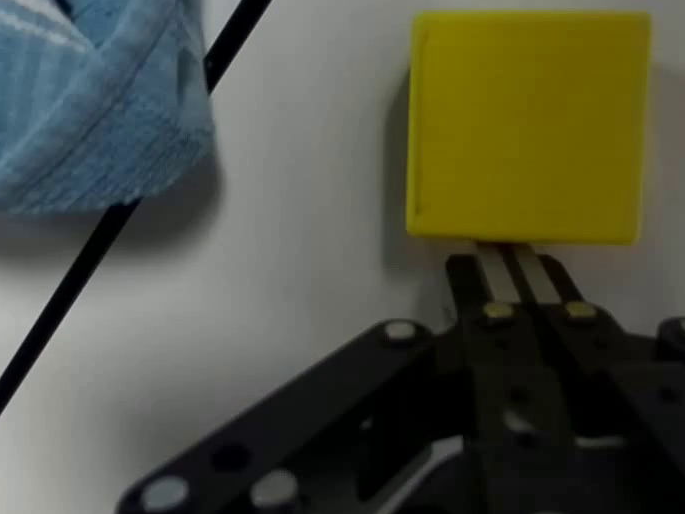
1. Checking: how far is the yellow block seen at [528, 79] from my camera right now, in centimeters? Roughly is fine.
roughly 15 centimeters
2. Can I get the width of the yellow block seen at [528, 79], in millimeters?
roughly 50 millimeters
